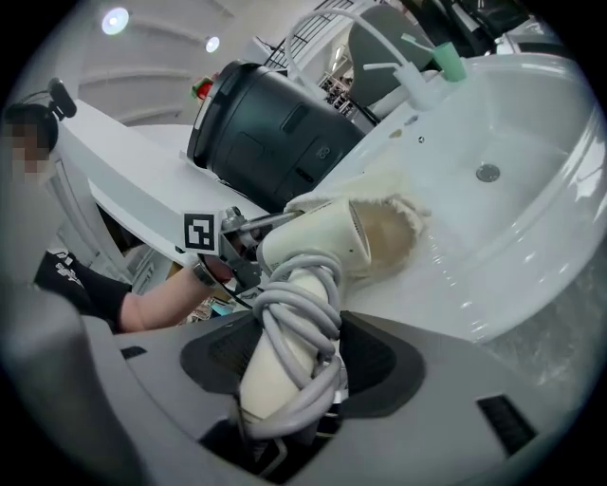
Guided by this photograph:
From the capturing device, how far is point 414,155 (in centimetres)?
23.1

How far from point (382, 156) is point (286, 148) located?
355 mm

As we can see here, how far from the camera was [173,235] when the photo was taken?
432mm

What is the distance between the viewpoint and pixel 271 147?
48.9 centimetres

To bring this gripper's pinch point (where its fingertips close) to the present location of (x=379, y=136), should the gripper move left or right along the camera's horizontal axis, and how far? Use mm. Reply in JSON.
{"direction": "right", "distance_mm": 217}

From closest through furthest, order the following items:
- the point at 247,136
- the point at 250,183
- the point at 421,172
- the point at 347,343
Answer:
the point at 347,343 → the point at 421,172 → the point at 247,136 → the point at 250,183

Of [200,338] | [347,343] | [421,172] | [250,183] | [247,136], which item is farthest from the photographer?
[250,183]

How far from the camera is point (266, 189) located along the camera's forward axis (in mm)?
610

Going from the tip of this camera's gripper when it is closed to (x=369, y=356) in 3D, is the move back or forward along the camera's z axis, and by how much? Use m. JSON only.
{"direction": "back", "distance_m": 0.048}

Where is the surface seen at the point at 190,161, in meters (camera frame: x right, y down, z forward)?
(-0.484, -0.344, 0.480)

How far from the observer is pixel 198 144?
1.437ft

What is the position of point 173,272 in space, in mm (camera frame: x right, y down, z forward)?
(-1183, 292, 1037)

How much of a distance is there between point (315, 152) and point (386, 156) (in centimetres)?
29.5

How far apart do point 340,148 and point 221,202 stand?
1.628 feet

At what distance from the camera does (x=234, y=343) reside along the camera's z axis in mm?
61

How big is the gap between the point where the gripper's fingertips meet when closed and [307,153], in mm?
553

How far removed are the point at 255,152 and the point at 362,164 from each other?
1.355 feet

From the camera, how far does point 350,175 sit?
35.2 centimetres

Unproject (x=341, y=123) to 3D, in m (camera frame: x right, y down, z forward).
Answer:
(0.152, -0.445, 0.443)

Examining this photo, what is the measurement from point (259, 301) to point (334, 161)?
1.889 ft

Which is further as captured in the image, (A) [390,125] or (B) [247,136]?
(B) [247,136]

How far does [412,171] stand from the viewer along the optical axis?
0.231m

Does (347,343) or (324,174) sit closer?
(347,343)

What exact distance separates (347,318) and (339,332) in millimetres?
13

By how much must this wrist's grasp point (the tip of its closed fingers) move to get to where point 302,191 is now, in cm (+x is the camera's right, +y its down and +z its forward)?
(0.8, -27.0, 49.5)

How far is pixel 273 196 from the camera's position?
24.87 inches

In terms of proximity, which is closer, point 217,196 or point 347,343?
point 347,343
